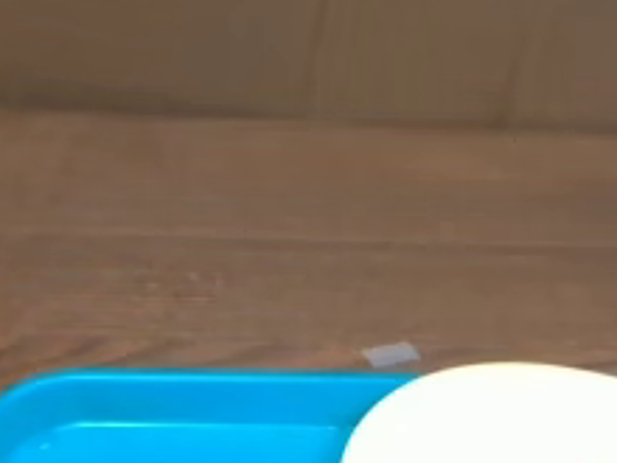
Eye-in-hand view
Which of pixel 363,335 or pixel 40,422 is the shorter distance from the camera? Pretty sure it's pixel 40,422.
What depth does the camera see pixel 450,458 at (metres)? About 0.348 m from the camera.
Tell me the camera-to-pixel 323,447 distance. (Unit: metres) 0.353 m, roughly.
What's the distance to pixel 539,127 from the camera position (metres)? Pixel 539,127 sits about 0.683 m away.
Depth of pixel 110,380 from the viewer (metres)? Maybe 0.342 m.
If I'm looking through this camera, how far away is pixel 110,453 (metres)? 0.327 m from the camera.
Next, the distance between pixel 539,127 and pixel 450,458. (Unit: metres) ~0.385 m
